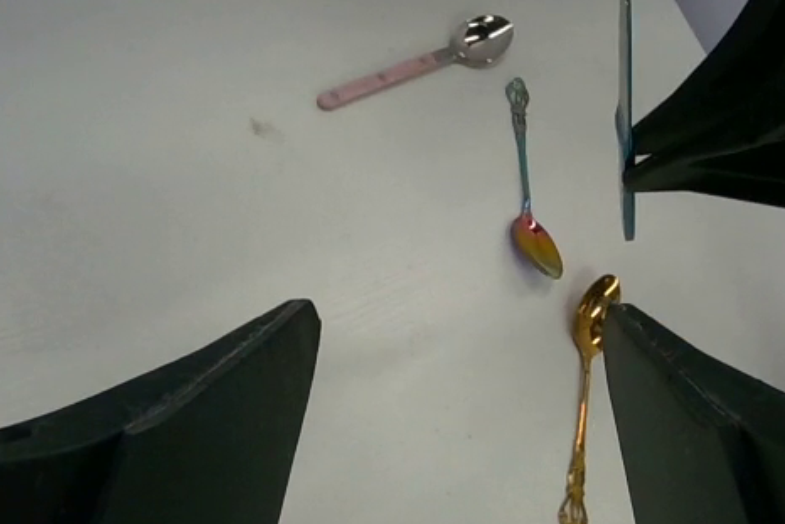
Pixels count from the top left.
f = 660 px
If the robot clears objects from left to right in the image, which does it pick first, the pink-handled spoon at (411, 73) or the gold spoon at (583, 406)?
the pink-handled spoon

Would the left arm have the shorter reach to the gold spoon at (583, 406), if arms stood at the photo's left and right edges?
no

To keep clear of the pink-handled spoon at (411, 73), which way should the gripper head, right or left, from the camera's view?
right

